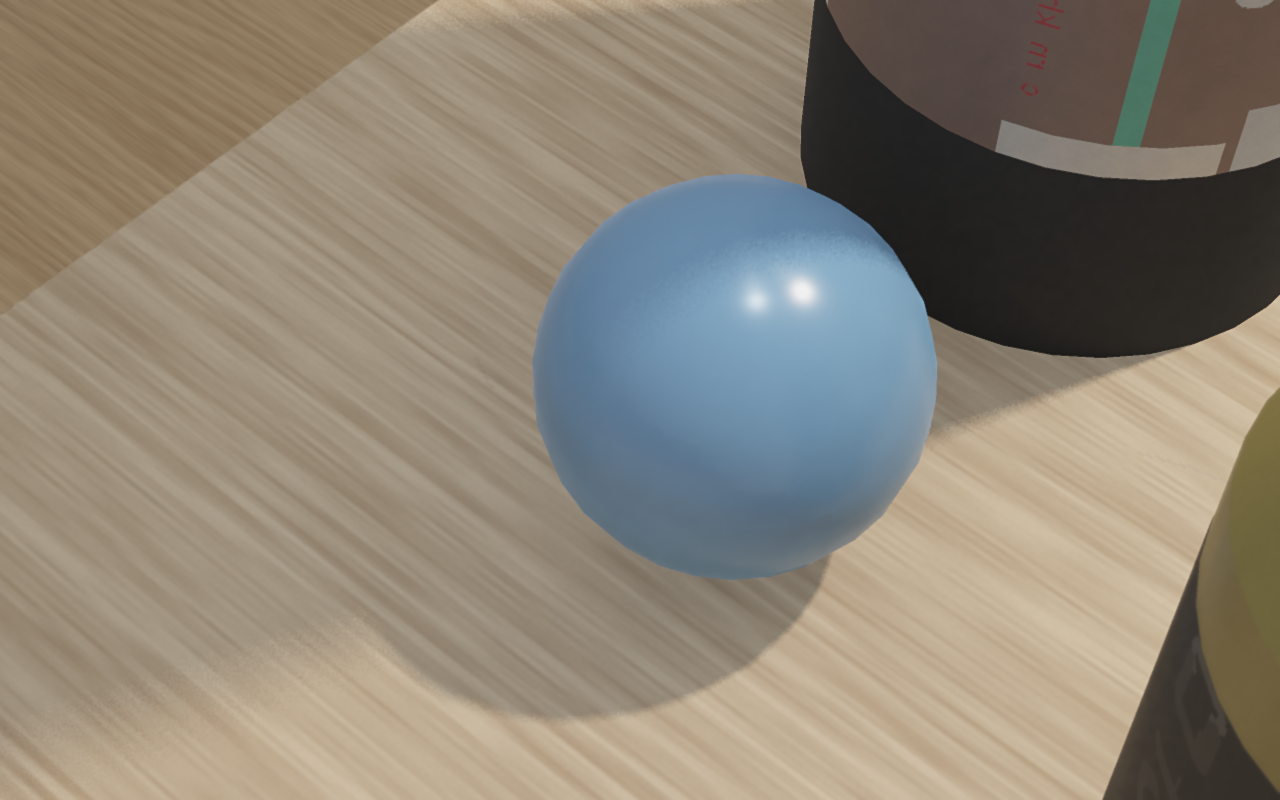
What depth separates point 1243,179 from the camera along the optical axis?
312mm

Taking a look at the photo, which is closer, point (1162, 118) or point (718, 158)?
point (1162, 118)

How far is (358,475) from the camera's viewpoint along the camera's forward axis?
0.323m

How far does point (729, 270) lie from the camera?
27.6 centimetres

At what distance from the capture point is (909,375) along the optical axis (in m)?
0.283

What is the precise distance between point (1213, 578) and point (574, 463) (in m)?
0.102

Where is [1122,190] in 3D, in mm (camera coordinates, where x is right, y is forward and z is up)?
(69, 310, 30)

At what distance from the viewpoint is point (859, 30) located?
1.046ft

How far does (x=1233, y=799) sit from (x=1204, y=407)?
0.440 feet

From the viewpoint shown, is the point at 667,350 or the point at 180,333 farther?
the point at 180,333

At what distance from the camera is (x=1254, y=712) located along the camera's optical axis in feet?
0.654

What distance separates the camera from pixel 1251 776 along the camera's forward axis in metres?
0.204

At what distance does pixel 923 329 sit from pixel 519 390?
72mm

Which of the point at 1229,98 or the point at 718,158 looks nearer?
the point at 1229,98

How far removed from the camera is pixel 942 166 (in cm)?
31.9

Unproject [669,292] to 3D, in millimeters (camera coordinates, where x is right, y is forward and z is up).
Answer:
(4, 276, 14)

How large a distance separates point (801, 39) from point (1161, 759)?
0.622 feet
